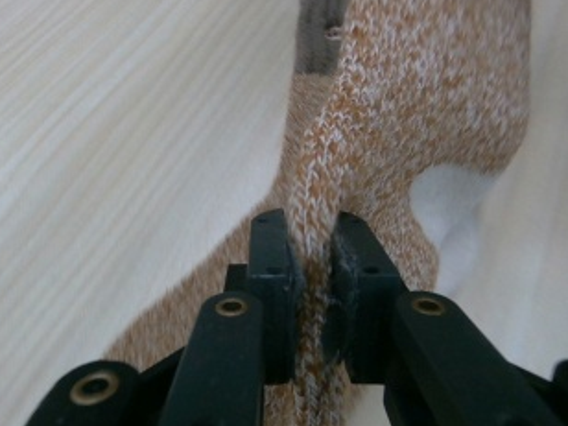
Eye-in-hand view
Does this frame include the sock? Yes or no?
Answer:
Yes
